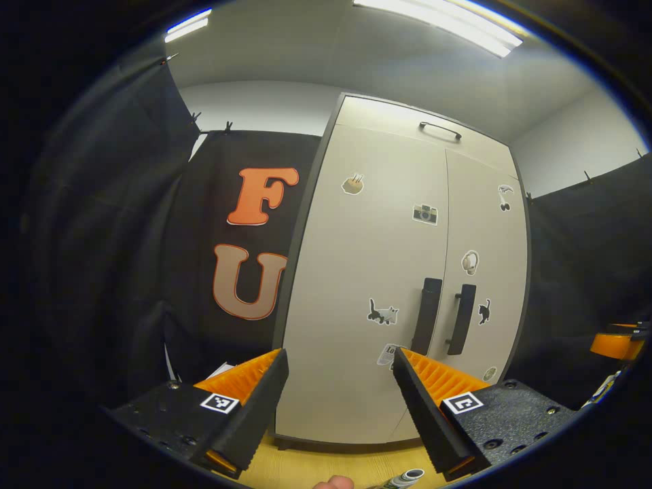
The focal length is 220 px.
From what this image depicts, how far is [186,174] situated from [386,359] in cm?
109.6

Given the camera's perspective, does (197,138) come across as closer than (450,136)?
No

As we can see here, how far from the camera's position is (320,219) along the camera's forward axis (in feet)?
1.296

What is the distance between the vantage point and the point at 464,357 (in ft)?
1.102

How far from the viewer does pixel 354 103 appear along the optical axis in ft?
1.591

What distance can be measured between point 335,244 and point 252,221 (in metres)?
0.607

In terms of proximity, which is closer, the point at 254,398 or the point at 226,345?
the point at 254,398

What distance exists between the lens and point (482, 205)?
0.412m

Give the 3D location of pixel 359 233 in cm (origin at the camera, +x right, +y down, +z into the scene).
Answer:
(6.1, -2.3, 39.1)

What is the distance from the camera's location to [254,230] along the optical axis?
2.882 feet

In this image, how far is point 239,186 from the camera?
0.898 m

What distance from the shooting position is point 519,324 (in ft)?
1.090

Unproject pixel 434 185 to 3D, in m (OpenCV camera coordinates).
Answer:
(0.236, -0.149, 0.420)

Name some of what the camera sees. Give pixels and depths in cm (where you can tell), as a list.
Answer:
- wooden table (318,465)
- slim handle (440,129): 47.2 cm
- cabinet (399,272): 37.7 cm

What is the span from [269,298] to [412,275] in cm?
64.3

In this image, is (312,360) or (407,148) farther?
(407,148)

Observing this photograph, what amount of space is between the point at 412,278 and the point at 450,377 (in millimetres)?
305

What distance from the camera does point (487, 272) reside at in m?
0.375
